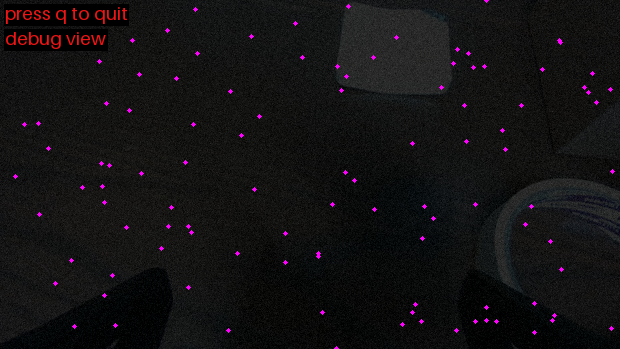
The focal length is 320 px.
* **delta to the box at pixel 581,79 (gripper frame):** 155 mm to the right; 43 mm up; 115 mm forward.
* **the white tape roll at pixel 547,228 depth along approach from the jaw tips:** 75 mm.
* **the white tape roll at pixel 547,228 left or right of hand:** Right.
